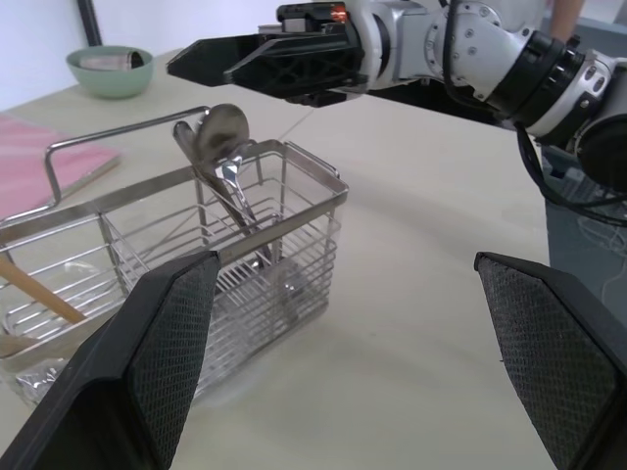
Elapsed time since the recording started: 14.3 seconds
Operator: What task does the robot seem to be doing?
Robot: Handling or sorting utensils
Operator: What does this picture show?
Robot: A robot arm reaches over a pale table holding a wire basket with metal utensils in it, with a green bowl and a pink cloth-like item nearby, while dark gripper fingers frame the foreground.
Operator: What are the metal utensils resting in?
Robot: A metal wire basket
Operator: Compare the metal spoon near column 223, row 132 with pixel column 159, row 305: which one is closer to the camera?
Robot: pixel column 159, row 305
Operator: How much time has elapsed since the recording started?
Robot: 14.3 seconds have elapsed since the recording started.
